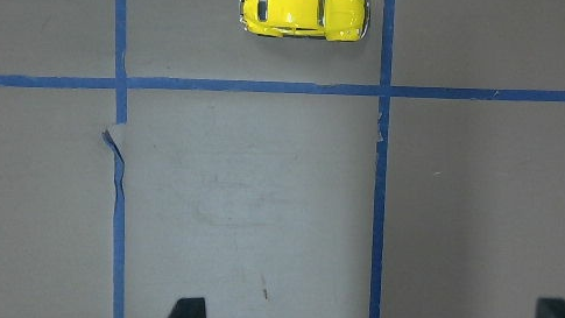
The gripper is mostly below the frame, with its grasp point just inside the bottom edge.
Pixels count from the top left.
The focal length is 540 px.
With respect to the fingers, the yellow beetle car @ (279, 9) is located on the left.
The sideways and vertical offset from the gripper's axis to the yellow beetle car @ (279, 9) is 2.0 in to the left and 4.5 in up.
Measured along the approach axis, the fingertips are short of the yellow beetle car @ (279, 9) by 11.8 in.
